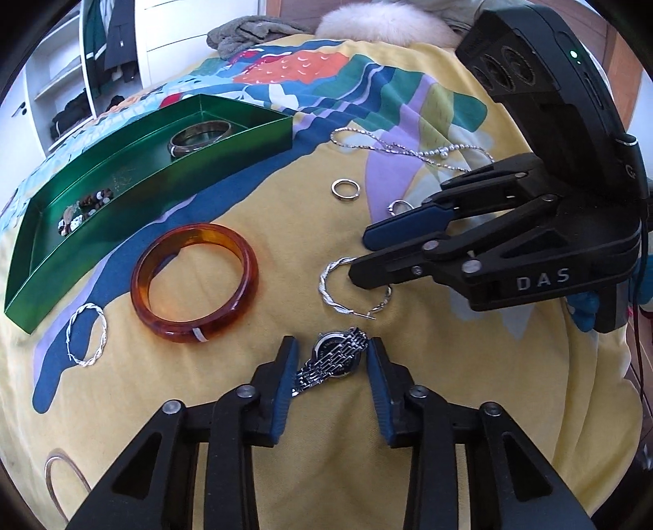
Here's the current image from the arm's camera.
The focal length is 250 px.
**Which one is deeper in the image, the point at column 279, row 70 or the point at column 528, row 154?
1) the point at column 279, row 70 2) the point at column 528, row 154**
1

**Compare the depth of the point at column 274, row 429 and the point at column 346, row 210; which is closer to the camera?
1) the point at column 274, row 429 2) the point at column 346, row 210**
1

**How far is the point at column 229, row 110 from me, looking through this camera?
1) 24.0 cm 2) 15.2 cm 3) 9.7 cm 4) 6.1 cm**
1

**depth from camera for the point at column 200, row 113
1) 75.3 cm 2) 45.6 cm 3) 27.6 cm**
3

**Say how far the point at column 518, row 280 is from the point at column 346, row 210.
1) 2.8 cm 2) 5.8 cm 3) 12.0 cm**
3

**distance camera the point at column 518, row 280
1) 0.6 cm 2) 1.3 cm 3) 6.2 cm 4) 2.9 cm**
3

